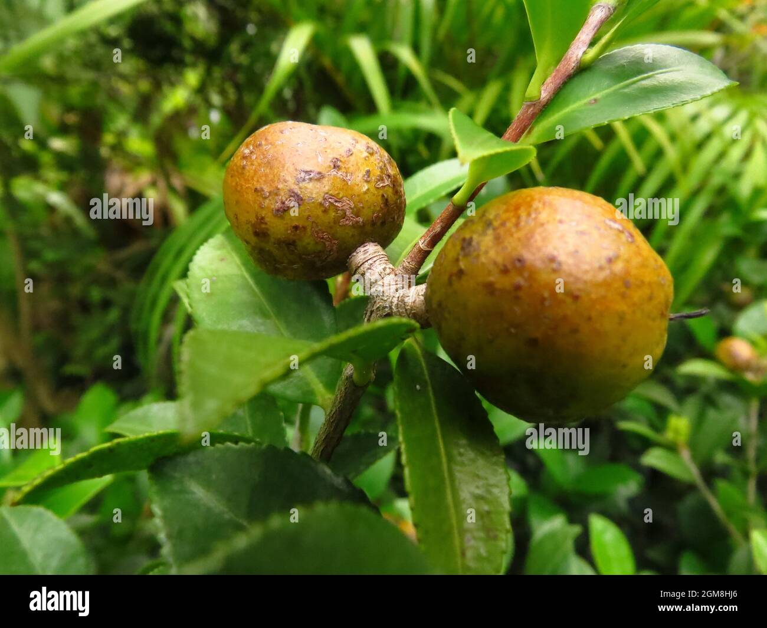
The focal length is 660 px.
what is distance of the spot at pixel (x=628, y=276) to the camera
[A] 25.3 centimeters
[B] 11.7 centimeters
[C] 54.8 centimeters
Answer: B
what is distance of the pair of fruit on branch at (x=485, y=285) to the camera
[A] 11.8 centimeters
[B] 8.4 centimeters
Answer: A
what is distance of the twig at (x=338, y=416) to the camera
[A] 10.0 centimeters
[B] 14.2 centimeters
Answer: B
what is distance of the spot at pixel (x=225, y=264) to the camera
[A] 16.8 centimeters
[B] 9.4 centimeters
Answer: A
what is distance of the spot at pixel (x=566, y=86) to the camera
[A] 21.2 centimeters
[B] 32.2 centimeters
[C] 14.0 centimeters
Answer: C
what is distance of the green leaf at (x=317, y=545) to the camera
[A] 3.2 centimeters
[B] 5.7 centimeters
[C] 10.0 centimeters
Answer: C
